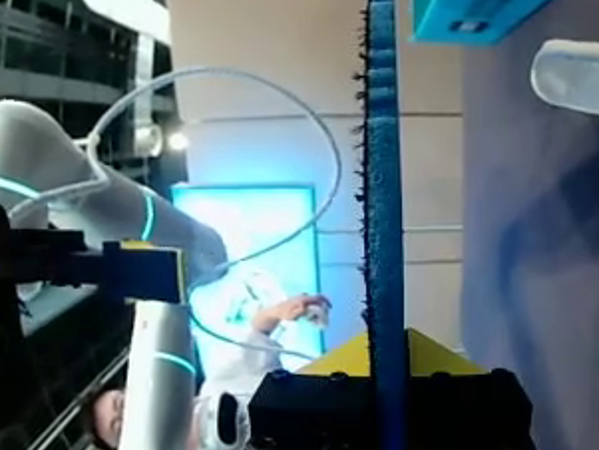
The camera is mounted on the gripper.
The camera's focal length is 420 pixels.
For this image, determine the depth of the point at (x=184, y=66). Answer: It's about 6.1 ft away.
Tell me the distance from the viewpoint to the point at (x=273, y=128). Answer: 6.5 ft from the camera.
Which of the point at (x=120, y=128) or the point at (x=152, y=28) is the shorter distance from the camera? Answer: Should be the point at (x=152, y=28).
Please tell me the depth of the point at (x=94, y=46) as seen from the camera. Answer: About 19.1 ft.
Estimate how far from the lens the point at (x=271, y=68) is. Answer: 5.9 ft.
